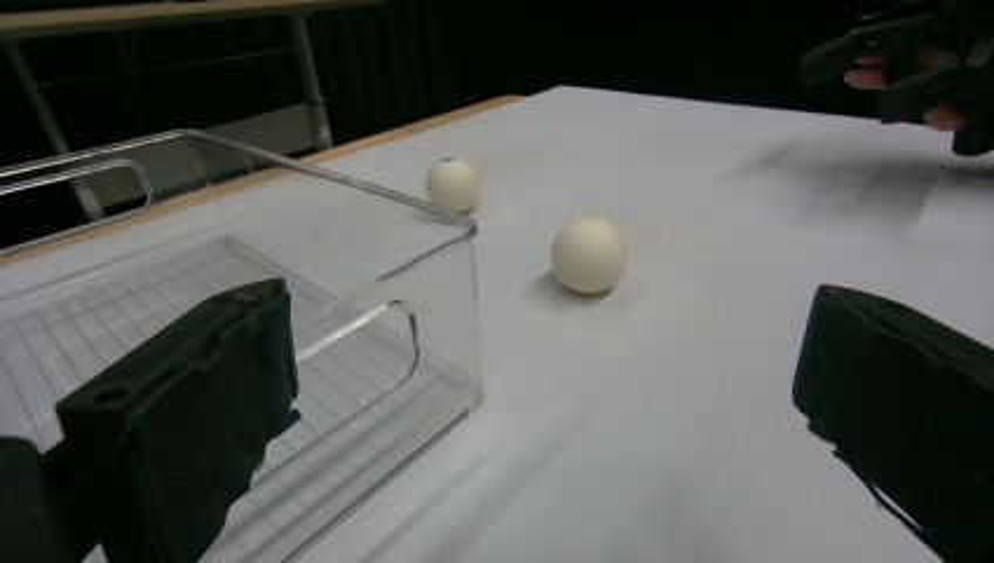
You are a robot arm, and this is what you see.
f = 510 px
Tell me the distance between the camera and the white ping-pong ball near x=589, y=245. approx. 25.8 cm
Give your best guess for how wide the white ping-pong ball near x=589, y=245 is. approx. 3.9 cm
